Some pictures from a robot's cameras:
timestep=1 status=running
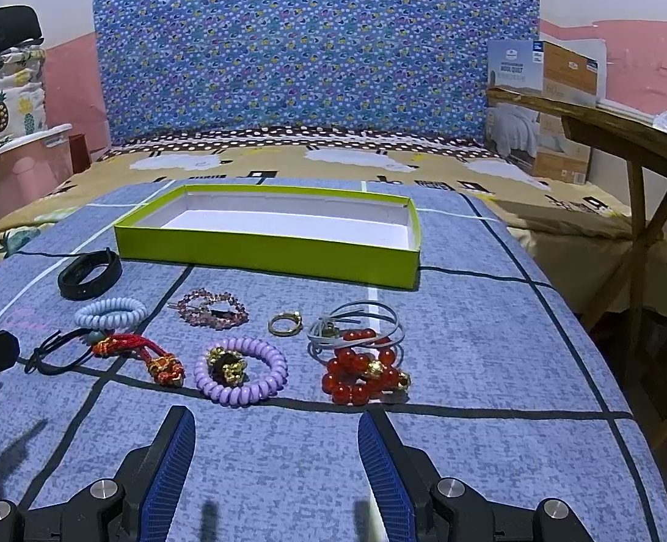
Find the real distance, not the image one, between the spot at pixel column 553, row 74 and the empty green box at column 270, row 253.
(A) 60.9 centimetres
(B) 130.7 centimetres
B
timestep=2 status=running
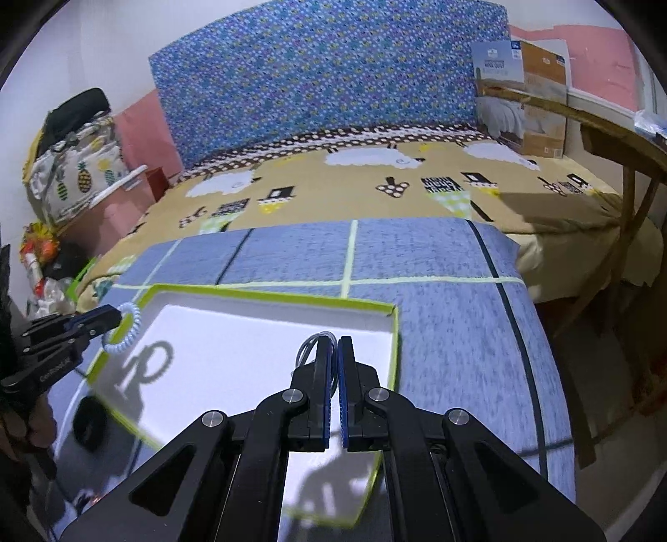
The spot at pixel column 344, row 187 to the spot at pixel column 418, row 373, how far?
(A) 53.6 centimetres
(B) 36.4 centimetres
A
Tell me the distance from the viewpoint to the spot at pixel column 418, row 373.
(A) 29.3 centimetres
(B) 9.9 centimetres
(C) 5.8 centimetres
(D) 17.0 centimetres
D
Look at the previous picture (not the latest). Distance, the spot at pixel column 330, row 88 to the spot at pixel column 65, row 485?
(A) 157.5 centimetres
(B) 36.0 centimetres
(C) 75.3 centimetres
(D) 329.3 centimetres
A
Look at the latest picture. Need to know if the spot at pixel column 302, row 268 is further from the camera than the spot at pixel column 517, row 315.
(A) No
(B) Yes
B
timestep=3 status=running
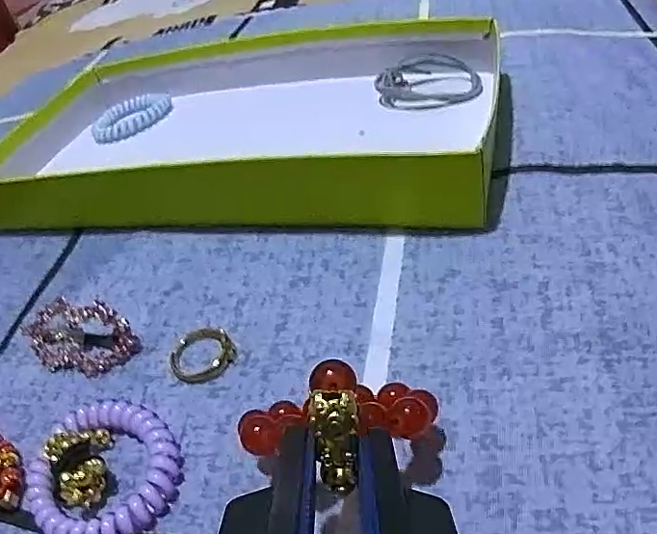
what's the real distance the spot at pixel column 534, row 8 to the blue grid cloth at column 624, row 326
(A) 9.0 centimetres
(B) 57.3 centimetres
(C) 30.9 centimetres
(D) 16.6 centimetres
C
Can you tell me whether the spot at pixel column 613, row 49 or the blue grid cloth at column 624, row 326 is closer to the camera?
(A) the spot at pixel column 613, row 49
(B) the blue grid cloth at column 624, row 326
B
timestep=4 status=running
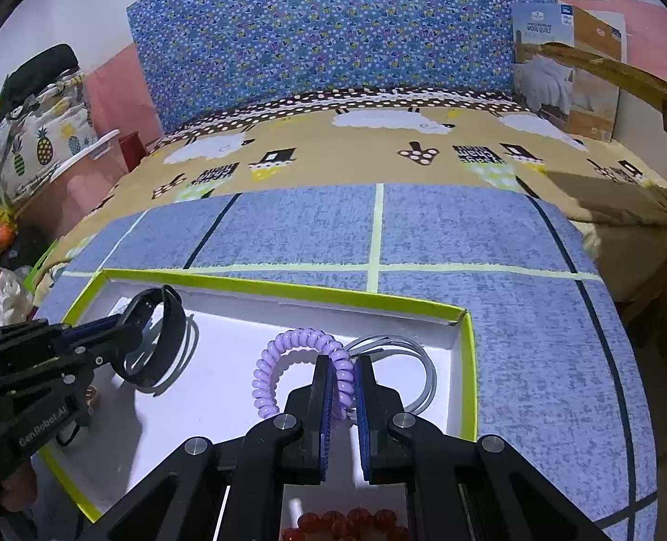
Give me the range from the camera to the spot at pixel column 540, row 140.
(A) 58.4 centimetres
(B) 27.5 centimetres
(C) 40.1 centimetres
A
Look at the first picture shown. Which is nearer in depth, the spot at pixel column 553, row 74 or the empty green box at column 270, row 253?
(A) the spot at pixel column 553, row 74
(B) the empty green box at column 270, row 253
B
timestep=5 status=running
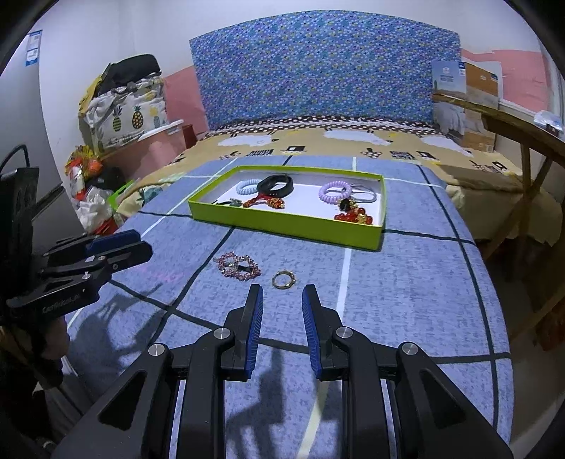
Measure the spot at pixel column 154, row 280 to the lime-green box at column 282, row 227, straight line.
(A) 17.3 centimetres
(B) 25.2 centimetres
A
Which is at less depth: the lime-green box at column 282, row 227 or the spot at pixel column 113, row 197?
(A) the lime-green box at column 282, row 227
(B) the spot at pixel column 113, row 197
A
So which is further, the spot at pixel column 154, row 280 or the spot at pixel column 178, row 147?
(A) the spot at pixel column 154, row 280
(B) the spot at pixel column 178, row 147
B
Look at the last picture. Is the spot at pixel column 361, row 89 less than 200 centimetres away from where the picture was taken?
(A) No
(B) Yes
B
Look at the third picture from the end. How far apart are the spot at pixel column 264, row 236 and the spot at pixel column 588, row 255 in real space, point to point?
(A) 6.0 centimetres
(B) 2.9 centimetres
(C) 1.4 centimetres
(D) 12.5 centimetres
D
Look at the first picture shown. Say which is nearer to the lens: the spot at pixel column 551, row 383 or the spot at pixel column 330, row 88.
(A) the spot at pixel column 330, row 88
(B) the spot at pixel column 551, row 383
B
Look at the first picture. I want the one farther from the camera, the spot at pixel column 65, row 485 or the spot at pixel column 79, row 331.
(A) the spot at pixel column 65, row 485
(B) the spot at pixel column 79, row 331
B
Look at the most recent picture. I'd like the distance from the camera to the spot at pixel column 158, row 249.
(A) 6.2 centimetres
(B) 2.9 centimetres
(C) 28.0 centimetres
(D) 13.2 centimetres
C
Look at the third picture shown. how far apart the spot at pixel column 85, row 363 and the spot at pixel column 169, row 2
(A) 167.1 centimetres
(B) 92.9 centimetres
B
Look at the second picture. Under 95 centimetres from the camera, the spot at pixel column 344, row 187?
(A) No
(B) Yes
B
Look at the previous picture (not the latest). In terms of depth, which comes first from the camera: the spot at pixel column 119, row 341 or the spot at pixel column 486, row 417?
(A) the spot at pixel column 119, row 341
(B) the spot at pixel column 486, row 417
B
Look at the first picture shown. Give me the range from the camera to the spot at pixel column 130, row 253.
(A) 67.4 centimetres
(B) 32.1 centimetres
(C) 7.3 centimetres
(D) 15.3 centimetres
B
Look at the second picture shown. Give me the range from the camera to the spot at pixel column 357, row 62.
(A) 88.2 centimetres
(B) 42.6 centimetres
A
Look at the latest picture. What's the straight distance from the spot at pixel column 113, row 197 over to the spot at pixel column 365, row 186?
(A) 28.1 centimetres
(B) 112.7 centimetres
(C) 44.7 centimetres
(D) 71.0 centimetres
B
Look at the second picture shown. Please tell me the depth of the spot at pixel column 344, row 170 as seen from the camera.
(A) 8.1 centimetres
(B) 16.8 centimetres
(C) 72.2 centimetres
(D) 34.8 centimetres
C
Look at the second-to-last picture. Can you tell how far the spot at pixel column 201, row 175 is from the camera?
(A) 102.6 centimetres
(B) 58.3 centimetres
B
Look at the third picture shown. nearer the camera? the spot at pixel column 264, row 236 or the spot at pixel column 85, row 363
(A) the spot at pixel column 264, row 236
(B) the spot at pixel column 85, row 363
B
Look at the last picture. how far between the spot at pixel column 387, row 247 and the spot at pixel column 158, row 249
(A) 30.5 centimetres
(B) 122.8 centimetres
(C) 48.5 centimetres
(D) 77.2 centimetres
A
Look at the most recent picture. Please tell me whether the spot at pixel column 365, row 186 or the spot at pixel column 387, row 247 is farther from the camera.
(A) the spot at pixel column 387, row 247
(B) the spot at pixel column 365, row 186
B
